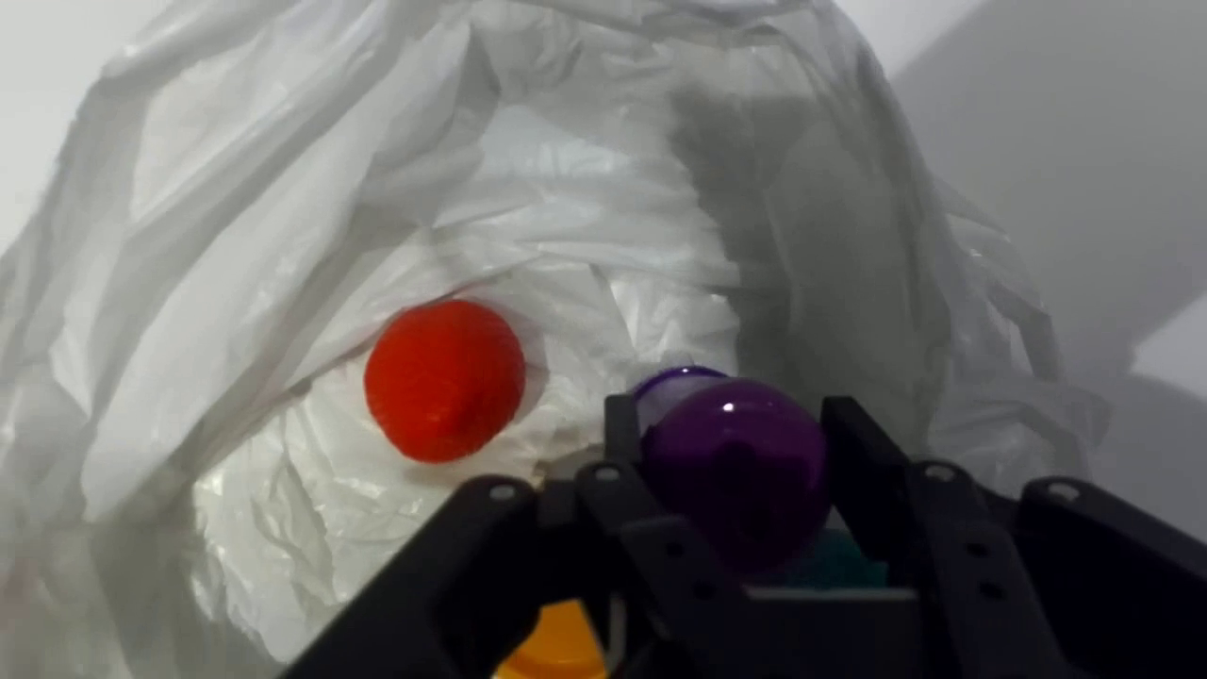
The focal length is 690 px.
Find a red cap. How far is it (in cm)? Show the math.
Pixel: (446, 359)
Edges: (379, 424), (511, 332)
Apparent size = √((511 − 379)² + (424 − 332)²) = 161 px
Actual size ≈ 4.4 cm
Depth = focal length × actual size / apparent size = 690 × 4.4 / 161 = 18.9 cm
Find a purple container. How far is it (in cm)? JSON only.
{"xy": [731, 441], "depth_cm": 15.6}
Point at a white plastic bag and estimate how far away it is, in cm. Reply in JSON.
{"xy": [626, 168], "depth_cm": 19.9}
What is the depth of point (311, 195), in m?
0.16
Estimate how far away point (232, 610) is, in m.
0.22
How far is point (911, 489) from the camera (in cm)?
12.0
